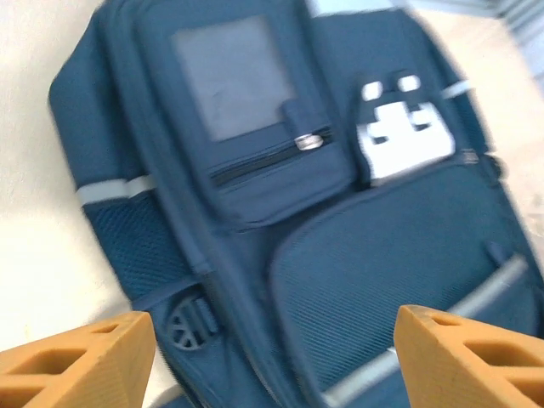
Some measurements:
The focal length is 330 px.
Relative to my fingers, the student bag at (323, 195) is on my right.
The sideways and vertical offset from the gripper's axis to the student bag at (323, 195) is 3.8 centimetres to the right and 3.0 centimetres down.
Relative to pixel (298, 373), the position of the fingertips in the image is higher.
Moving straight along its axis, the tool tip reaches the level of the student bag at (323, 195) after 15.0 centimetres.
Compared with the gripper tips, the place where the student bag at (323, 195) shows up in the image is higher.
